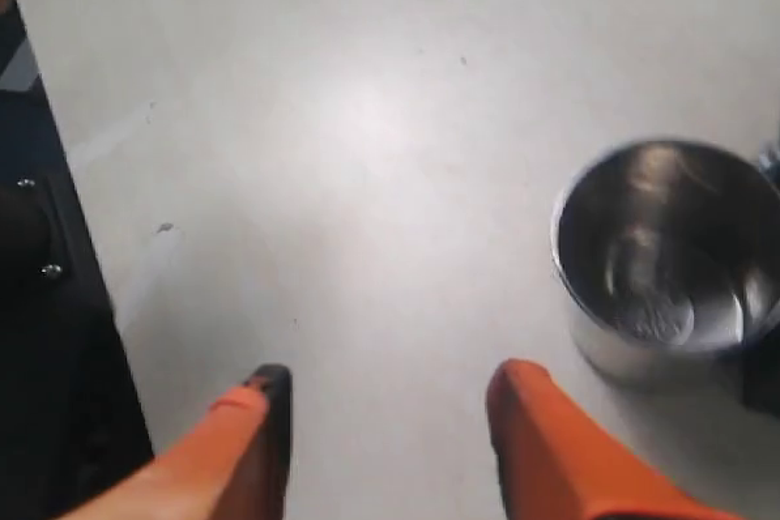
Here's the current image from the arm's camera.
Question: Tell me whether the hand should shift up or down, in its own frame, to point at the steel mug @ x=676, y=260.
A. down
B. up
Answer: A

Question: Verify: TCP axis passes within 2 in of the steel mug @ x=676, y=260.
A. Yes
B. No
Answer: B

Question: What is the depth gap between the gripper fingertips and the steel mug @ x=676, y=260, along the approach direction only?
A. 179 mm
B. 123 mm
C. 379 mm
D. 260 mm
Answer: A

